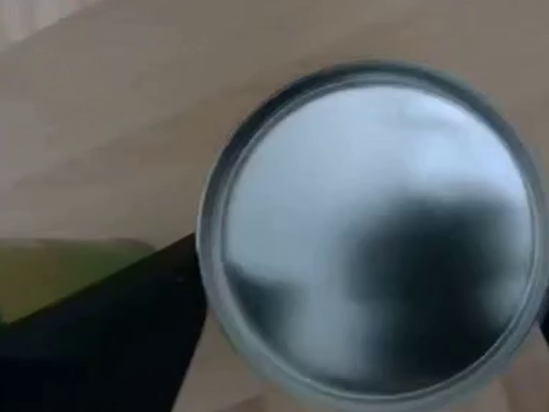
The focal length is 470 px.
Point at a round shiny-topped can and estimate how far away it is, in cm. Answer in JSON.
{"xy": [377, 238], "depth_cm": 9.1}
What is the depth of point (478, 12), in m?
0.19
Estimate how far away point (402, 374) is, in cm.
8.7
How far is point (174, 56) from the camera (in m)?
0.21
